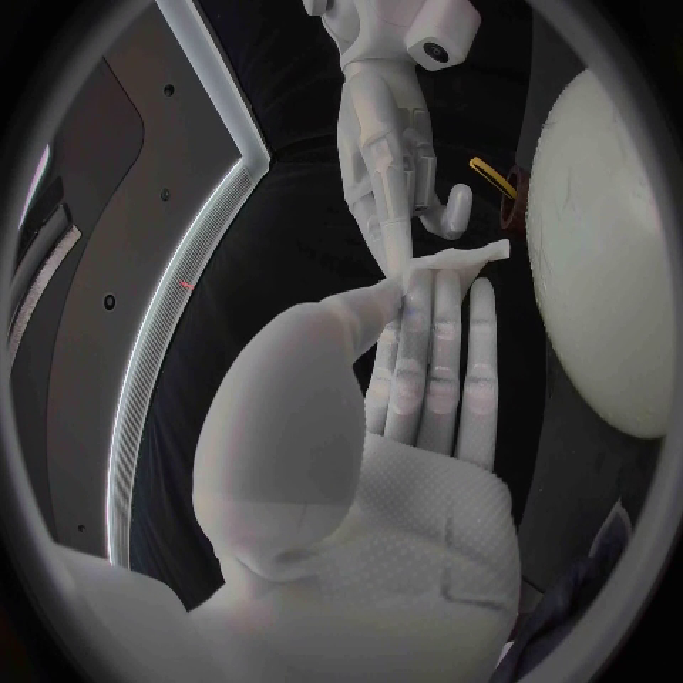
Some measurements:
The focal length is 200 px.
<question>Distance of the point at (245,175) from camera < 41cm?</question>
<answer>No.</answer>
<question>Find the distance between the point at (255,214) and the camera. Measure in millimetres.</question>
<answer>983mm.</answer>
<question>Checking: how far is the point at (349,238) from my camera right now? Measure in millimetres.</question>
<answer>717mm.</answer>
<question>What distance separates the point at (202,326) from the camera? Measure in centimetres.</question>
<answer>87cm.</answer>
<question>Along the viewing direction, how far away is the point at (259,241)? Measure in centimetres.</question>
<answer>89cm.</answer>
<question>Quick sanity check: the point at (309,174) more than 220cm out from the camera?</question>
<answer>No.</answer>
